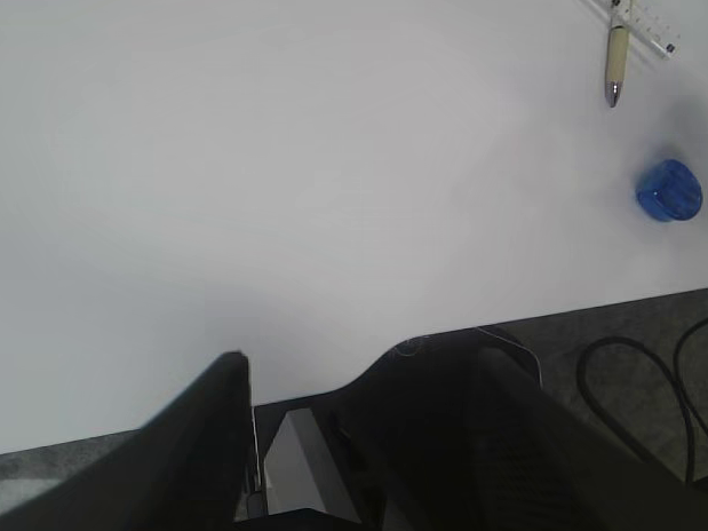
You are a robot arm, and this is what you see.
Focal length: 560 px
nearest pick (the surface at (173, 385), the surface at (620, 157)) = surface at (173, 385)
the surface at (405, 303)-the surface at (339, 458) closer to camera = surface at (405, 303)
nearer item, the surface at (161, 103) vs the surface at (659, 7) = surface at (161, 103)
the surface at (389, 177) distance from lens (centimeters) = 36.1
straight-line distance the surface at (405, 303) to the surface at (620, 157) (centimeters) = 18.6
